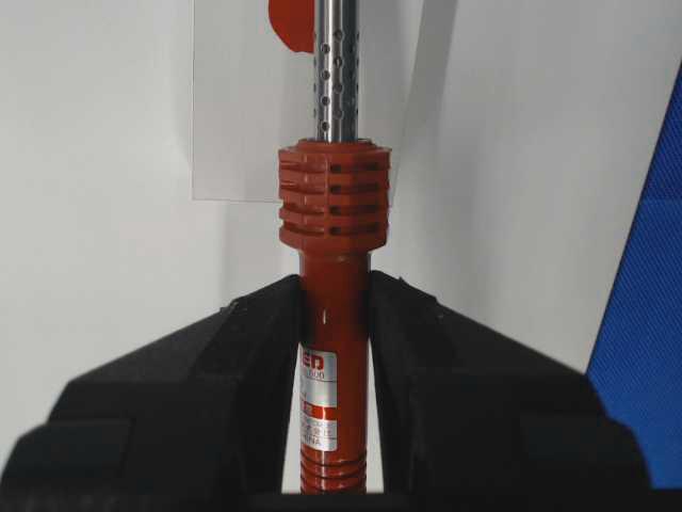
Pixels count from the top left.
<question>Using depth, how far is pixel (x=443, y=42) from pixel (x=320, y=436) (cm)?</question>
<answer>11.3</answer>
<question>Find the distance between pixel (x=424, y=37) and the camera. In cm, please.</question>
<answer>19.4</answer>
<question>Camera distance of pixel (x=443, y=42) (cm)?</question>
<answer>19.5</answer>
<question>Work out which of pixel (x=320, y=436) and pixel (x=466, y=314) is closer to the camera.</question>
<answer>pixel (x=320, y=436)</answer>
<question>is pixel (x=34, y=34) more distant from the lens than pixel (x=124, y=250)
Reply YES or NO.</question>
<answer>NO</answer>
